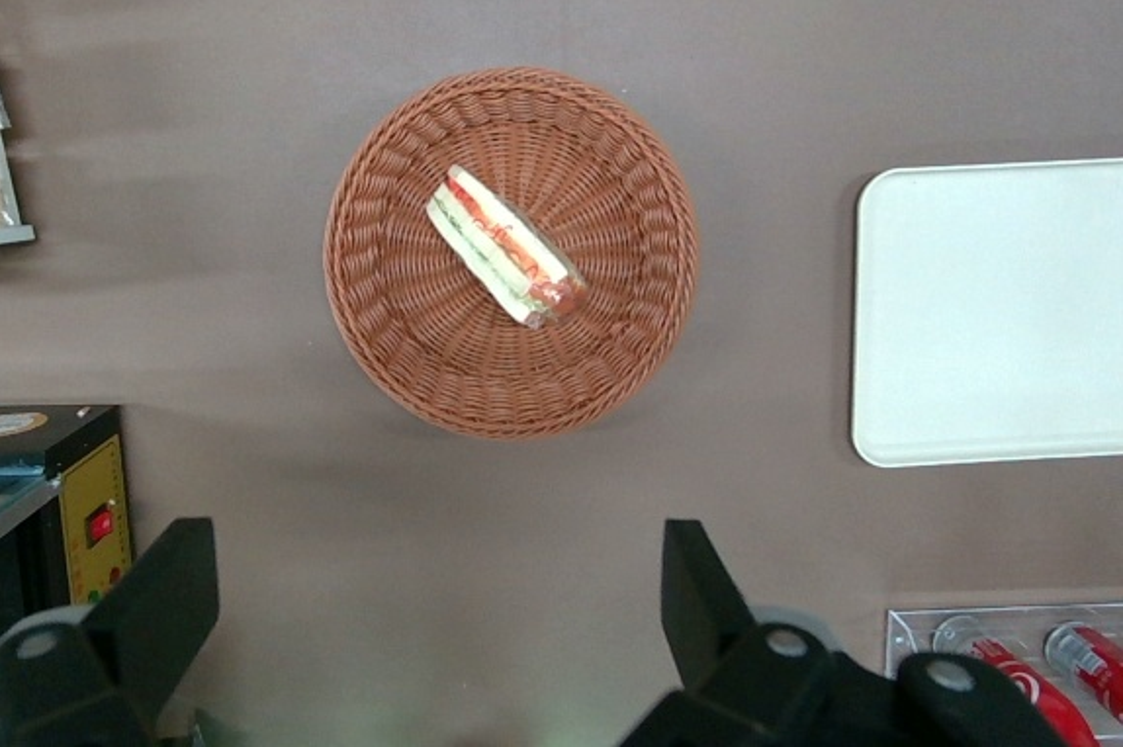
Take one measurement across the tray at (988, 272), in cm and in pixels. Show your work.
Actual size: about 25.4 cm
Edge pixels: (988, 165), (988, 460)
Apparent size = 460 - 165 = 295 px
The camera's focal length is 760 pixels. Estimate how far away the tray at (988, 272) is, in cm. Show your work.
Depth = focal length * actual size / apparent size = 760 * 25.4 / 295 = 65.4 cm
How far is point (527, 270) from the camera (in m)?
0.54
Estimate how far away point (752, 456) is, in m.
0.66
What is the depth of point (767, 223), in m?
0.62
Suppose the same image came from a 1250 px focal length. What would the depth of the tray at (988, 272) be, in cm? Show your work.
Depth = focal length * actual size / apparent size = 1250 * 25.4 / 295 = 107.6 cm
